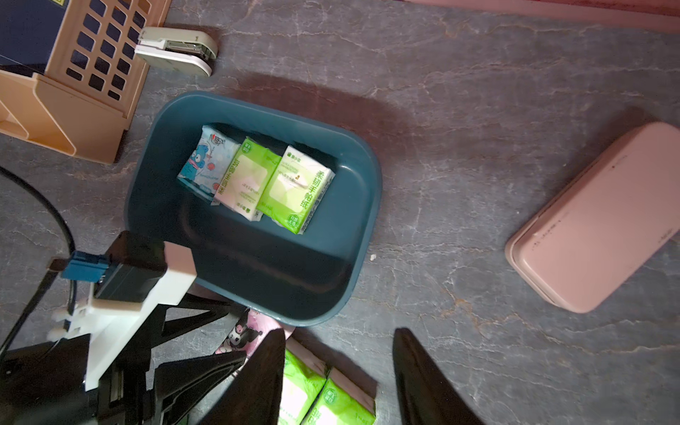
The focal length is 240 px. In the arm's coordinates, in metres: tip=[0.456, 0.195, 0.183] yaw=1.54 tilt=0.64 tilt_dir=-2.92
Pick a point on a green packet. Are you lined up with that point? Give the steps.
Green packet: at (338, 408)
Spot straight below the gripper: (365, 283)
Offset right in the image ≈ -0.024 m
Offset up in the image ≈ -0.103 m
Image right, in the arm's axes = (cos(yaw), sin(yaw)) = (cos(1.54), sin(1.54)) = (0.031, 1.000)
Image up, in the arm's axes = (-sin(yaw), cos(yaw)) = (-1.000, 0.031)
Move = offset right × image right + offset up × image up = -0.024 × (0.031, 1.000) + (-0.103) × (-1.000, 0.031) = (0.102, -0.027) m
Goal = tip + move = (0.456, 0.195) + (0.102, -0.027) = (0.558, 0.168) m
Length of the move = √(0.102² + (-0.027)²) = 0.106 m
Lined up (within 0.02 m)? 0.106 ≥ 0.02, so no
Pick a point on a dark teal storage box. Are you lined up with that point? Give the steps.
Dark teal storage box: at (289, 275)
Spot straight below the gripper: (365, 283)
Offset right in the image ≈ -0.084 m
Offset up in the image ≈ 0.006 m
Image right, in the arm's axes = (cos(yaw), sin(yaw)) = (cos(1.54), sin(1.54)) = (0.031, 1.000)
Image up, in the arm's axes = (-sin(yaw), cos(yaw)) = (-1.000, 0.031)
Move = offset right × image right + offset up × image up = -0.084 × (0.031, 1.000) + 0.006 × (-1.000, 0.031) = (-0.009, -0.084) m
Goal = tip + move = (0.456, 0.195) + (-0.009, -0.084) = (0.447, 0.111) m
Length of the move = √((-0.009)² + (-0.084)²) = 0.084 m
Lined up (within 0.02 m)? 0.084 ≥ 0.02, so no
